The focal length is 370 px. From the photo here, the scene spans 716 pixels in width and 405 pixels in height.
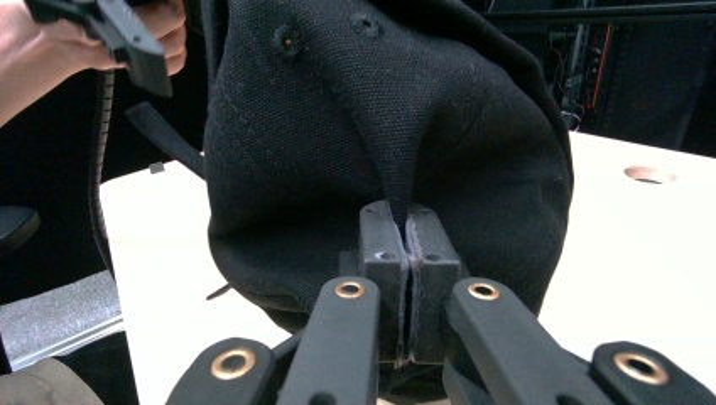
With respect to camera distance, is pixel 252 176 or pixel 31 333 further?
pixel 31 333

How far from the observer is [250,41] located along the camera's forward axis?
94 millimetres

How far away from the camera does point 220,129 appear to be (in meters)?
0.110

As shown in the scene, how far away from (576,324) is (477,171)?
0.187m

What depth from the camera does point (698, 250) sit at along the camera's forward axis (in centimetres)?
29.2

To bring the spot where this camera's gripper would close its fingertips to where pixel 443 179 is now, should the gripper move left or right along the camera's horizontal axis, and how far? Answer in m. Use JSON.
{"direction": "right", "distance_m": 0.019}

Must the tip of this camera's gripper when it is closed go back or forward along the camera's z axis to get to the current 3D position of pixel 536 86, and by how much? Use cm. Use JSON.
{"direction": "forward", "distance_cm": 2.7}

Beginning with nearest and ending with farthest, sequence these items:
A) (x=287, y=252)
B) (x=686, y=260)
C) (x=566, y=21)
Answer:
(x=287, y=252)
(x=686, y=260)
(x=566, y=21)

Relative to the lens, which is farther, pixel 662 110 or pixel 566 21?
pixel 662 110

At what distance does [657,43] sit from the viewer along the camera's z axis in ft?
4.321

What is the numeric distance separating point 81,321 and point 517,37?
1850mm

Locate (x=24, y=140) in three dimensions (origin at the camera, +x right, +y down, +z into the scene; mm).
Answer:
(-881, -162, 965)

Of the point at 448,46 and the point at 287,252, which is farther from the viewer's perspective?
the point at 287,252

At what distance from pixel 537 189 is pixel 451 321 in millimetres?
79

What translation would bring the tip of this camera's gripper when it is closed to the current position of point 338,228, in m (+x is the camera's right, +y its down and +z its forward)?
(-0.015, 0.002, 0.011)

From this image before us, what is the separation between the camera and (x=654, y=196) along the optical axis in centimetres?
36.3

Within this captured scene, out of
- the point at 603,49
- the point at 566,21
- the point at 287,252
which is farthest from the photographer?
the point at 603,49

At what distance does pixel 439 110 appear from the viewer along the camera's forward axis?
0.094 metres

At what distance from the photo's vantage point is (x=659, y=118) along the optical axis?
1326 mm

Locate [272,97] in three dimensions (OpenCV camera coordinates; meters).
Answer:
(-0.022, -0.028, 0.096)

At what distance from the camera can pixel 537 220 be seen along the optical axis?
0.417 feet

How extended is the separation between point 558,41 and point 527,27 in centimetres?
42.2

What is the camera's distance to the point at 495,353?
5.5 centimetres

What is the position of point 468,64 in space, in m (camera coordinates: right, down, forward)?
(0.032, -0.039, 0.104)

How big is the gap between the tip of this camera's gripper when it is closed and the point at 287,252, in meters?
0.040

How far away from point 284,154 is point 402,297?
51mm

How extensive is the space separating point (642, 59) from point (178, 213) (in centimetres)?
174.1
